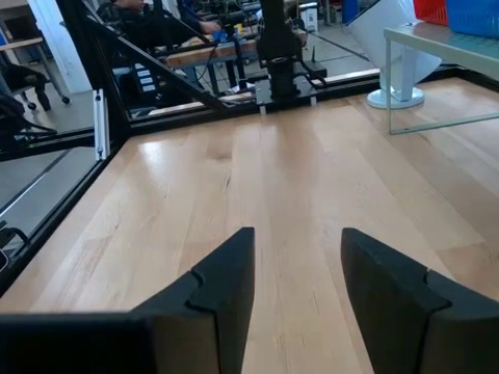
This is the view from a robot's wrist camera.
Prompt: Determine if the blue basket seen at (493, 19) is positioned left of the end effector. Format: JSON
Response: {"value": false}

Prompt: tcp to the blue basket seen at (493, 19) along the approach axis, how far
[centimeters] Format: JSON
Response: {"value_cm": 21.4}

